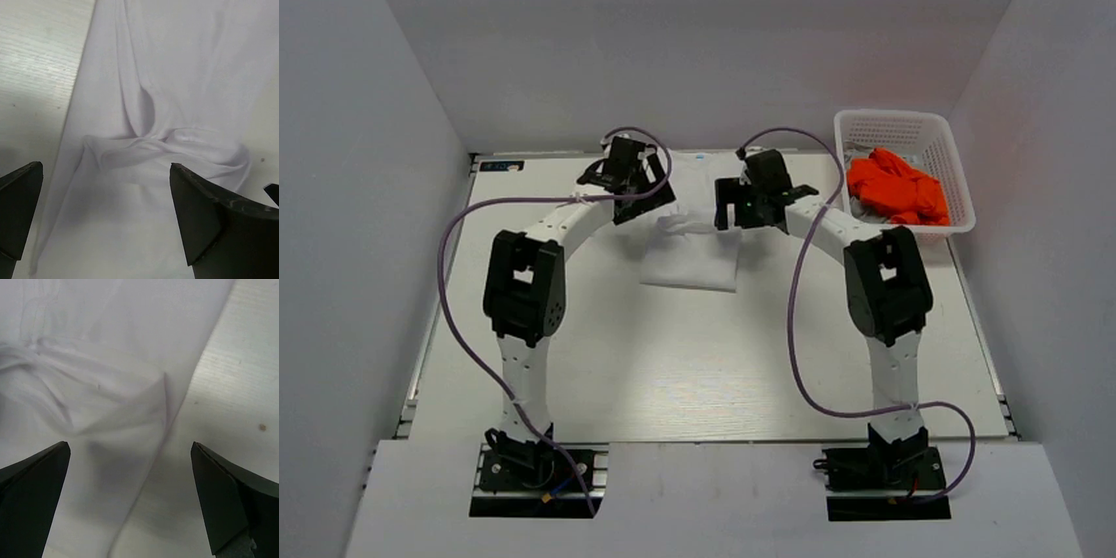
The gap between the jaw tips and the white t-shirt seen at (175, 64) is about 0.147 meters.
